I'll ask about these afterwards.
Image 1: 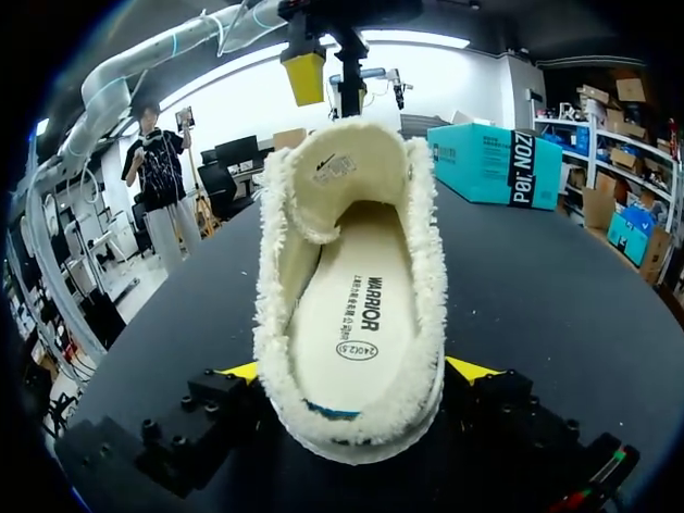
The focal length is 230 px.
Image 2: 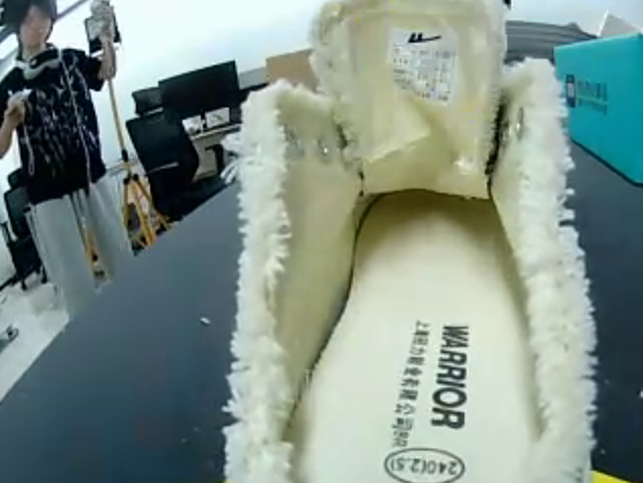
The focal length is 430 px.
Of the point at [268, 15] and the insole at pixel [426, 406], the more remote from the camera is the point at [268, 15].
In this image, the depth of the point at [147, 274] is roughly 0.319 m.
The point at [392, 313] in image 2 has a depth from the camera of 0.111 m.
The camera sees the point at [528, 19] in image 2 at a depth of 2.569 m.
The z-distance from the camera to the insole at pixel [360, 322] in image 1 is 0.092 m.
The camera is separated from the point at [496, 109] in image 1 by 2.290 m.
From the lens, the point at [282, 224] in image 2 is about 0.099 m away.
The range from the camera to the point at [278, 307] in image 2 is 0.095 m.
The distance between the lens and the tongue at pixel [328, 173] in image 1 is 0.118 m.
